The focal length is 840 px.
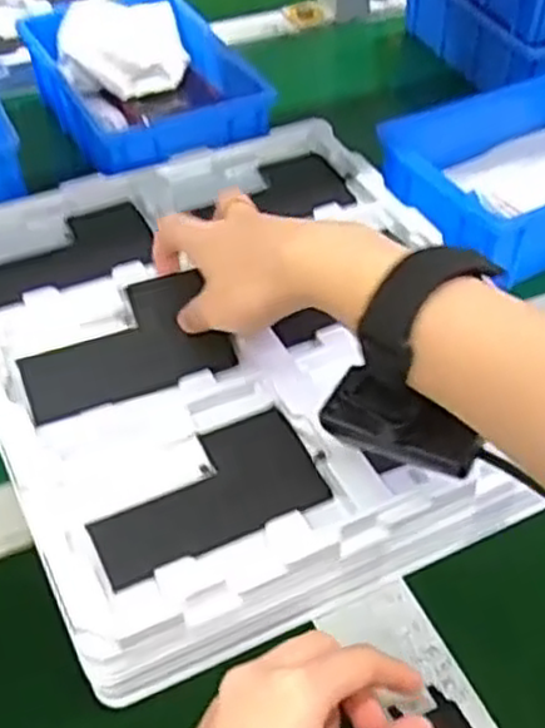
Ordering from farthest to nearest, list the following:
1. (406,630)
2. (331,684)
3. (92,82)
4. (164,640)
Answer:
(92,82) > (406,630) > (164,640) > (331,684)

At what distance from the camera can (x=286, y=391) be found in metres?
0.428

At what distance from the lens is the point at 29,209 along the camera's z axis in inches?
21.41

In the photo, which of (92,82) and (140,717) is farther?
(92,82)

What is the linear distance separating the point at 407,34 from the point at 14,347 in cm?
55.0

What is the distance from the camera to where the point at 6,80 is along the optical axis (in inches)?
28.78

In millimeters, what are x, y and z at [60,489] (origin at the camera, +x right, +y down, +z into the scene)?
(-97, 58, 390)

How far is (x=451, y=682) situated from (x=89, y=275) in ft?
0.979

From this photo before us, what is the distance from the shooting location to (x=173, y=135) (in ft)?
1.974

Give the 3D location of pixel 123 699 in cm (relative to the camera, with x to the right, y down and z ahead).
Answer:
(-6.5, 14.7, 36.3)

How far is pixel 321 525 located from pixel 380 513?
27 mm

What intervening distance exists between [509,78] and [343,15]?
21.3 centimetres

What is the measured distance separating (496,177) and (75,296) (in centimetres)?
36.4

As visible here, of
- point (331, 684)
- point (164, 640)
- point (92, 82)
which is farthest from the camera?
point (92, 82)

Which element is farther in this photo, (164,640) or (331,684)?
(164,640)

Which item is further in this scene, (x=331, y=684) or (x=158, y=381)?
(x=158, y=381)

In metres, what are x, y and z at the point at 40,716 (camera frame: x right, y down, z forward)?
(-0.101, 0.154, 0.363)

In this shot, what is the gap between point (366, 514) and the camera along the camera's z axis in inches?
14.64

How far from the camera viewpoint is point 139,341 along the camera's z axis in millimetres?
450

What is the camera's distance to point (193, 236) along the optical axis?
422 mm

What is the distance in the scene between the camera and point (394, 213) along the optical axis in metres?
0.529

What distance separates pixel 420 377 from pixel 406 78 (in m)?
0.620

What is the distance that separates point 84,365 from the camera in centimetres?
44.0
